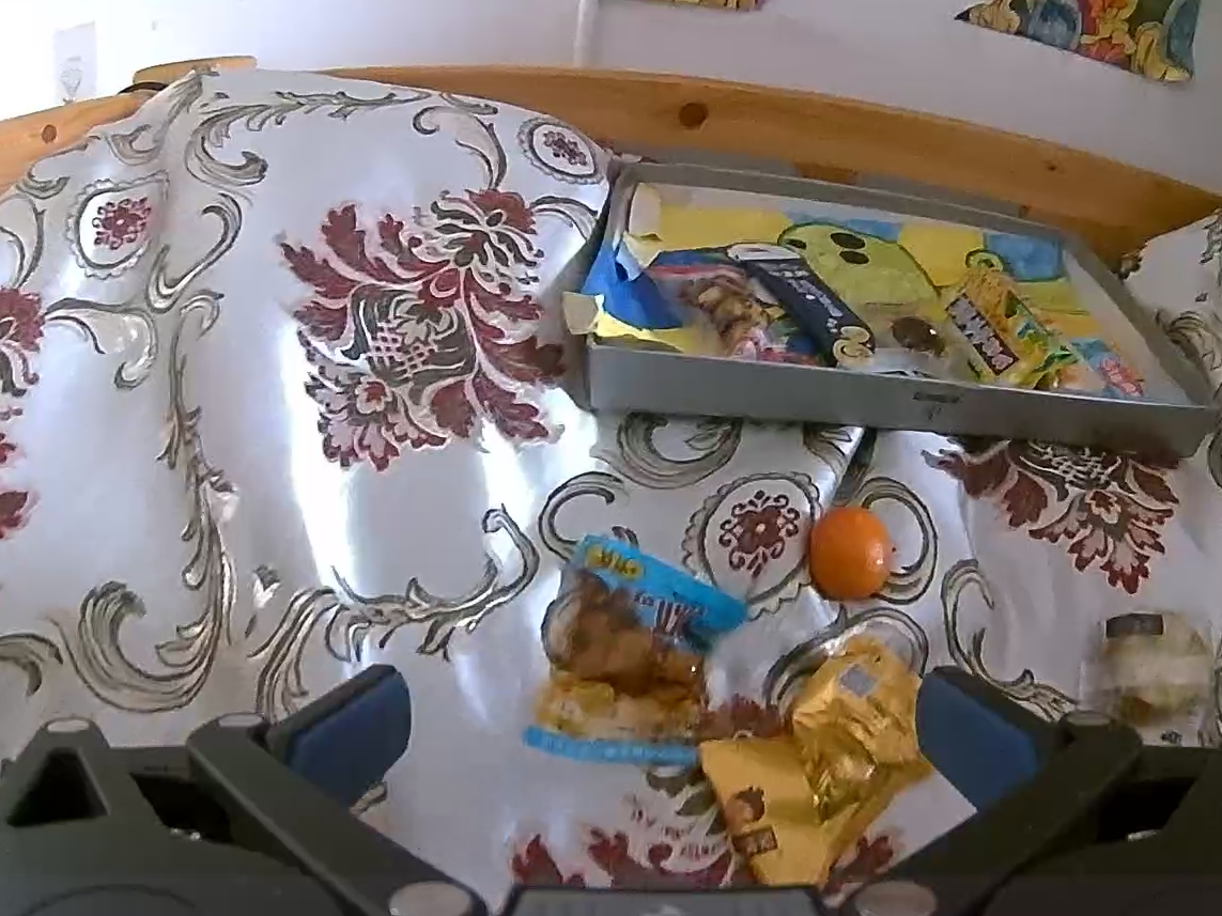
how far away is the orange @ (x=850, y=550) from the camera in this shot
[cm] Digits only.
29.9

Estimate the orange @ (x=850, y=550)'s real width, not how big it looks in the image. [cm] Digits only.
3.3

